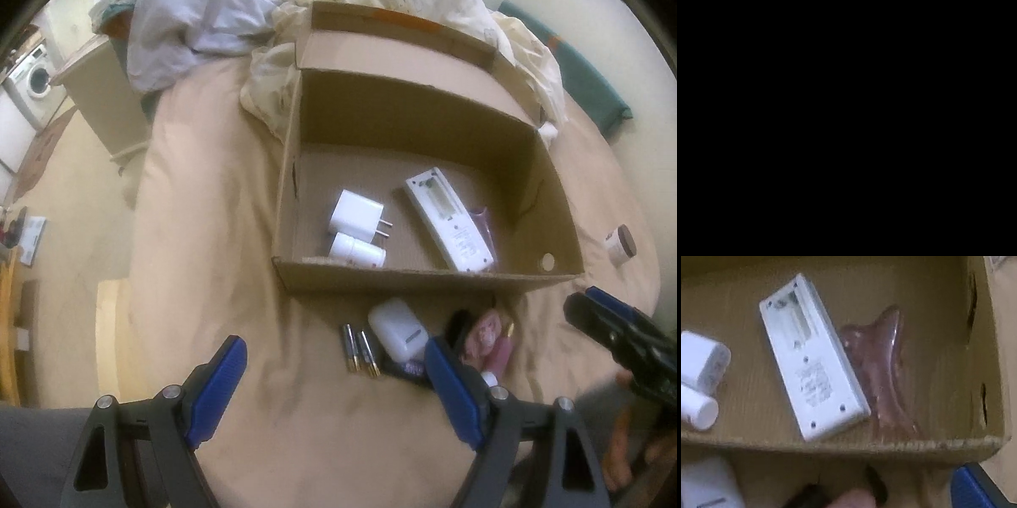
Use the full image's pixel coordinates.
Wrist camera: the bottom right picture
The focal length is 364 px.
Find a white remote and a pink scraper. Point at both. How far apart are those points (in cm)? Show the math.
White remote: at (812, 363), depth ≈ 25.0 cm
Pink scraper: at (881, 357), depth ≈ 24.9 cm
Offset in the image plane ≈ 4.7 cm
Depth offset = 25.0 - 24.9 = 0.1 cm
Total distance = √(offset in the image plane² + depth offset²) = √(4.7² + 0.1²) = 4.7 cm
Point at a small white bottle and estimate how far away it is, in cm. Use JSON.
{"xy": [687, 404], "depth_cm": 26.9}
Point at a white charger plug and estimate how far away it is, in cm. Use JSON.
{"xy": [696, 359], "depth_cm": 28.3}
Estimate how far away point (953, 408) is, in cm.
22.4
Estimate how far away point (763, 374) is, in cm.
28.5
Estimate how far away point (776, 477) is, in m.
0.246
